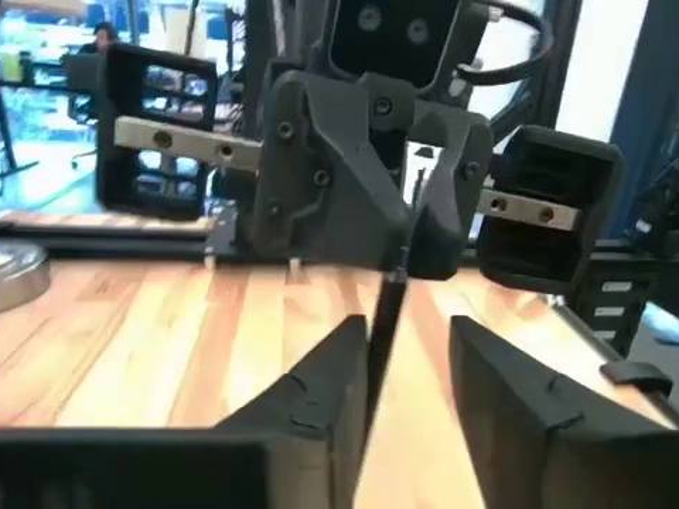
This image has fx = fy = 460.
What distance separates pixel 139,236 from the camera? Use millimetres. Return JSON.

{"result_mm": 644}

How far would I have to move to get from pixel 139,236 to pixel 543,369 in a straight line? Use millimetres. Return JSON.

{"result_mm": 648}

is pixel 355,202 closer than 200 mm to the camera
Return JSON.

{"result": true}

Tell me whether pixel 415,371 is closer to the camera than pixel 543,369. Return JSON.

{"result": false}

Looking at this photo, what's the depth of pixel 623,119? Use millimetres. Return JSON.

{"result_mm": 2528}

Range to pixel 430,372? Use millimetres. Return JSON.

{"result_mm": 412}

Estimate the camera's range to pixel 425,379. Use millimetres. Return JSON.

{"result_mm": 403}

